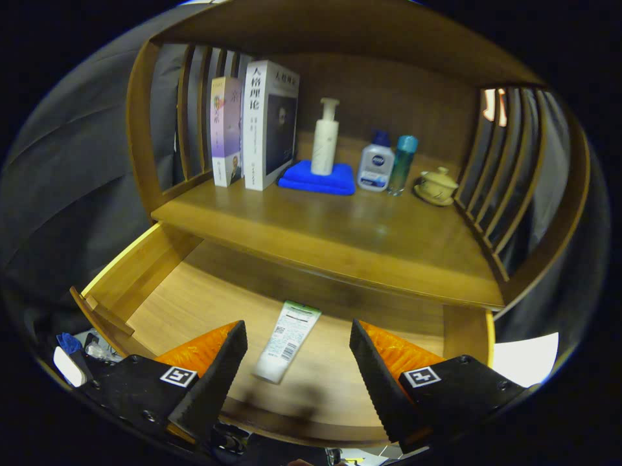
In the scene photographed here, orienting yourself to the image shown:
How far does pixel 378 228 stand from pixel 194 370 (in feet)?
0.92

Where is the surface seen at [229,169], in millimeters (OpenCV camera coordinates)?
(-143, -132, 344)

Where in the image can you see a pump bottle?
(325, 136)

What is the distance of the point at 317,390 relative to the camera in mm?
190

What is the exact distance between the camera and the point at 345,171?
0.42 meters

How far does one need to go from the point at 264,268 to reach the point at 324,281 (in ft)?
0.34

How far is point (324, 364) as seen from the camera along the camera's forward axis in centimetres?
22.3

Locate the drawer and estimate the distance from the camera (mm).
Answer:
[143, 265], 250 mm

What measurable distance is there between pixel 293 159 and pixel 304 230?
0.26 metres

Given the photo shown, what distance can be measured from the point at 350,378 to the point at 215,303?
229 millimetres

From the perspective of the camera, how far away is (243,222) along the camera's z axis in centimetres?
27.2

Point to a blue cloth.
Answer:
(315, 181)

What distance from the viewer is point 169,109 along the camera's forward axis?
1.777ft

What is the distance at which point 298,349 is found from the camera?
23.7 cm

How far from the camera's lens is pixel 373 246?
25.3cm

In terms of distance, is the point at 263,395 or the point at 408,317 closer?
the point at 263,395

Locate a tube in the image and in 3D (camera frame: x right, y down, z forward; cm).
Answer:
(287,341), at (-2.8, 15.4, 23.0)

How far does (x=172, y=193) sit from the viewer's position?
30.4 centimetres

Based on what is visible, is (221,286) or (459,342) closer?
(459,342)

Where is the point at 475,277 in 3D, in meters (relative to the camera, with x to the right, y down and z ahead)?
(0.220, 0.064, 0.215)

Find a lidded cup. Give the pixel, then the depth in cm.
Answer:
[436,185], 35.7 cm

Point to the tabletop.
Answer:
(337, 233)

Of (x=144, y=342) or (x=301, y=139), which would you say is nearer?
(x=144, y=342)
